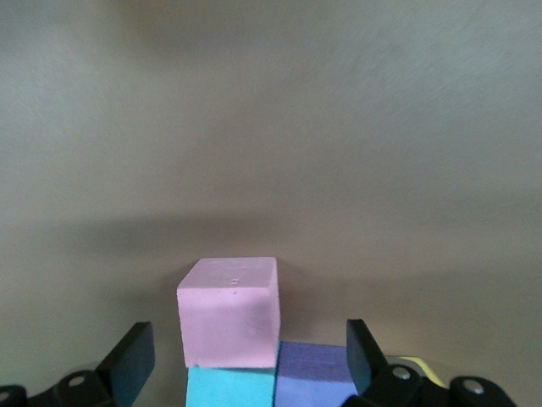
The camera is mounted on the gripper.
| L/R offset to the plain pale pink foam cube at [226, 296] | left: 1.9 centimeters |
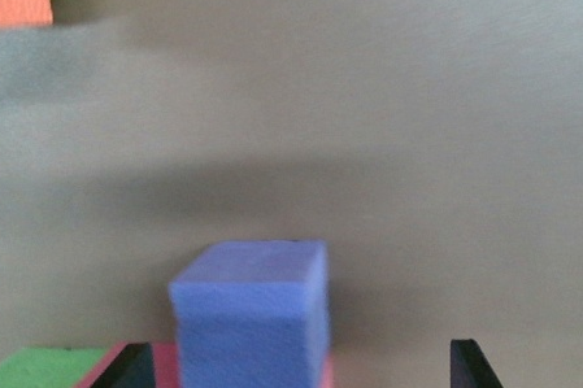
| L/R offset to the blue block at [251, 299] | left: 2.4 centimeters |
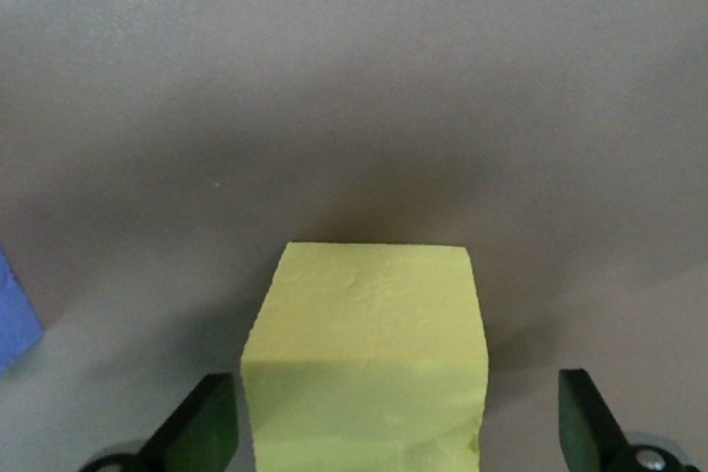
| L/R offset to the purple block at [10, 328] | left: 13.6 centimeters |
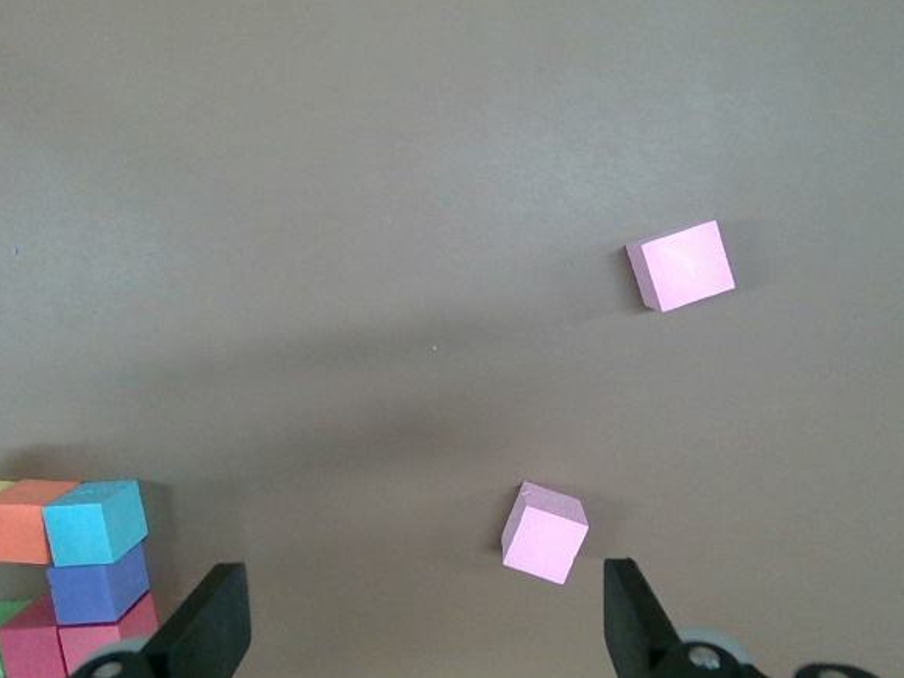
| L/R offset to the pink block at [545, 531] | right: 8.4 centimeters |
